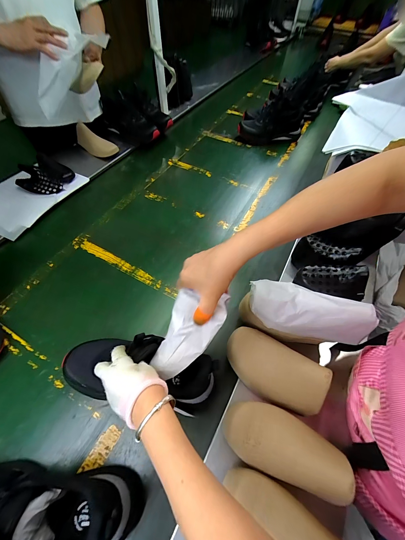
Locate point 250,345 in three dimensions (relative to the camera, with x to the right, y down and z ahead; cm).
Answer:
(9.5, 15.1, 44.7)

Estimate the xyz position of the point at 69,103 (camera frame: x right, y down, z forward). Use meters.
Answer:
(-0.531, -0.663, 0.892)

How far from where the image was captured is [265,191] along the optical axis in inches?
33.56

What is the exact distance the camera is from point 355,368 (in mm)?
388

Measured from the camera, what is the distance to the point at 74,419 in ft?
1.466

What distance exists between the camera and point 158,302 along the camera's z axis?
599 millimetres

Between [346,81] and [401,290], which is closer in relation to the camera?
[401,290]

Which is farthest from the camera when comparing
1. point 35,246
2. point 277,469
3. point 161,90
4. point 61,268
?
point 161,90

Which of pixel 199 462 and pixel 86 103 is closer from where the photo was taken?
pixel 199 462

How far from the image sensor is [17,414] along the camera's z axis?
1.467 ft

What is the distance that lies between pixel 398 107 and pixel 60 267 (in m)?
1.132

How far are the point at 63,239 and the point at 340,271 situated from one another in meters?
0.873

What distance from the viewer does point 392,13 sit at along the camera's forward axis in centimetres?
129.4

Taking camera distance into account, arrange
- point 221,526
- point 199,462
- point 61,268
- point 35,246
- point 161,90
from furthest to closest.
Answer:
point 161,90
point 35,246
point 61,268
point 199,462
point 221,526

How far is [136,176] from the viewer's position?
3.216ft

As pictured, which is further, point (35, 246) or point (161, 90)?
point (161, 90)

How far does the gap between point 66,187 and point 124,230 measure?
1.022 ft

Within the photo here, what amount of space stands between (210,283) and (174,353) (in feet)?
0.441

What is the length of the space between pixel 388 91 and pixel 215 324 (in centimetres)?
90.7

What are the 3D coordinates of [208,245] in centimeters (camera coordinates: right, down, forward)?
(1.8, -8.0, 72.4)

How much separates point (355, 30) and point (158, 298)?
2057 millimetres

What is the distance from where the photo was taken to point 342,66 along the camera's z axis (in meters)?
1.217

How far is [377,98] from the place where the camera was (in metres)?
0.701
